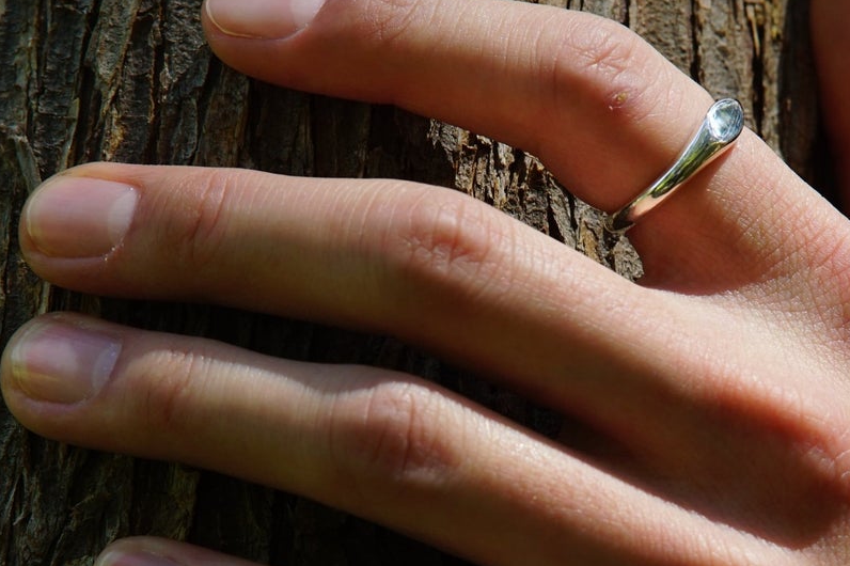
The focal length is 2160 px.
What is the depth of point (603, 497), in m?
0.244
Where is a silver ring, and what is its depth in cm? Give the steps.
Position in the image: (689, 161)
Edges: (610, 231), (739, 108)
Size in the image = sqrt((739 - 610)^2 + (231 - 108)^2) = 178 px
Real size: about 2.1 cm
Depth = focal length * real size / size in the image = 2160 * 2.1 / 178 = 25.5 cm
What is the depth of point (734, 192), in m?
0.258
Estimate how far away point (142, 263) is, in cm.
24.9
